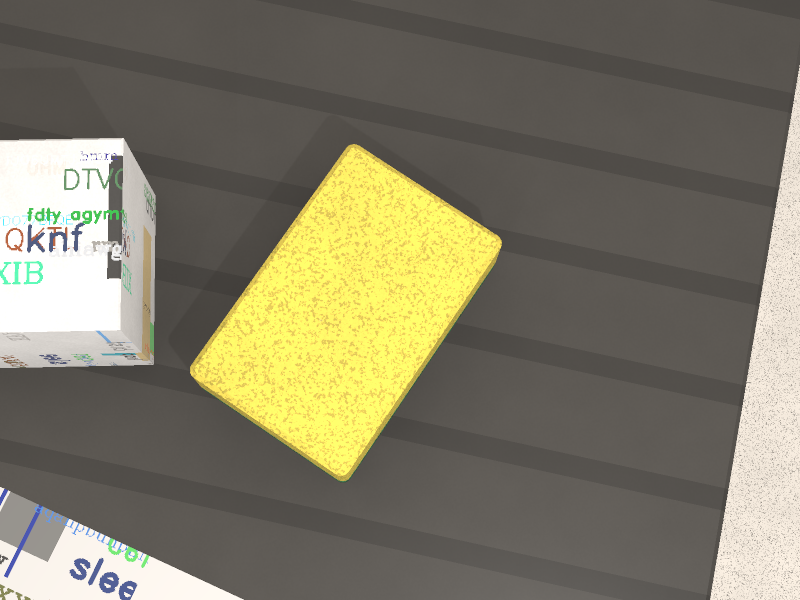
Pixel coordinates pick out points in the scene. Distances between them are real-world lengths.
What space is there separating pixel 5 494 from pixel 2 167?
128 millimetres

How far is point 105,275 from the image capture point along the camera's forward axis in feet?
1.540

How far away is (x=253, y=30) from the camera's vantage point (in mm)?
566

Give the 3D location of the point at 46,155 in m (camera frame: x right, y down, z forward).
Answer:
(-0.120, -0.049, 0.478)

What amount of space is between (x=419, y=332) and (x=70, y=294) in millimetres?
124

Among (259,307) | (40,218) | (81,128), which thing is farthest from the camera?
(81,128)

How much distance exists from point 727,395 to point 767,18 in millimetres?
156

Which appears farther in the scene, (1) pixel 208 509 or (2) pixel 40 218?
(1) pixel 208 509

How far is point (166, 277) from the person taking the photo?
0.544 metres

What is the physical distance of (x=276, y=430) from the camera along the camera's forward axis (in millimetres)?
499

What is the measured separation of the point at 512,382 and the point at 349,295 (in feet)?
0.248

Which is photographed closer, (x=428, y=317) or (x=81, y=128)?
(x=428, y=317)

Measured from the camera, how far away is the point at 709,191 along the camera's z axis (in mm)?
555

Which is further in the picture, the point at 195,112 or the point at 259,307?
the point at 195,112

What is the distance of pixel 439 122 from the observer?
1.834ft

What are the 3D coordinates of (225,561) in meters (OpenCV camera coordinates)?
(-0.065, 0.097, 0.522)

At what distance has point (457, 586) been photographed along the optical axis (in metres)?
0.522

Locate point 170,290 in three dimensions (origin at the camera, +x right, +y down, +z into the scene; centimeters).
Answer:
(-8.9, -0.4, 54.3)

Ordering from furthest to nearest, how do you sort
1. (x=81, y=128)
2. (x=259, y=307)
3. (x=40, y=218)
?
(x=81, y=128)
(x=259, y=307)
(x=40, y=218)

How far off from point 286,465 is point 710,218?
0.192 meters

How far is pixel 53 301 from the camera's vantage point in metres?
0.467

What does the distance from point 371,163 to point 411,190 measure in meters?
0.018

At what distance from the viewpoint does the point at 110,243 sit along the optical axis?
1.548ft
